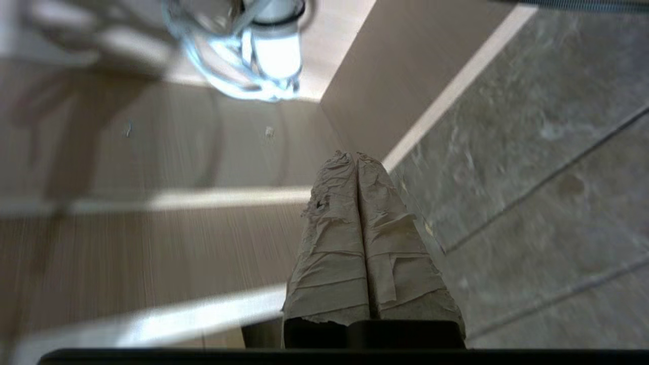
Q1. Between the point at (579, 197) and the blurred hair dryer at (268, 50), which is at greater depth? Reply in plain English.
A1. Ranking the point at (579, 197) and the blurred hair dryer at (268, 50) by depth, the farther comes out as the point at (579, 197).

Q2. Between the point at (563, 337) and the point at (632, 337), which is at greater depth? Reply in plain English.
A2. Ranking the point at (563, 337) and the point at (632, 337) by depth, the farther comes out as the point at (563, 337).

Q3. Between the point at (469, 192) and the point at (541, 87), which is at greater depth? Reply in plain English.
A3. Ranking the point at (469, 192) and the point at (541, 87) by depth, the farther comes out as the point at (469, 192).

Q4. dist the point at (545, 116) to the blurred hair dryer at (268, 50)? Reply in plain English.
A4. The distance separating the point at (545, 116) and the blurred hair dryer at (268, 50) is roughly 0.24 m.

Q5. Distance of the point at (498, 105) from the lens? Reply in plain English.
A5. The point at (498, 105) sits 0.31 m from the camera.

